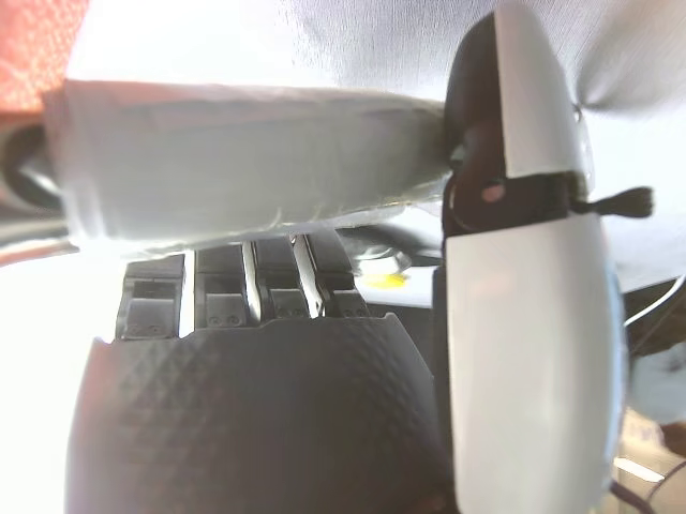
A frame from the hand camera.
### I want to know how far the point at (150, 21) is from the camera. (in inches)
Maybe 5.6 inches.

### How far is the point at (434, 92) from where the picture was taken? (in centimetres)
16.4 centimetres.

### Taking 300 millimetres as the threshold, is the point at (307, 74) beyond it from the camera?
no

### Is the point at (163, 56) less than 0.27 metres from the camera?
yes

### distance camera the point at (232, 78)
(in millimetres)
Estimated at 168 millimetres.

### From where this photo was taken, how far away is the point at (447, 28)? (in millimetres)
Looks like 129 millimetres.

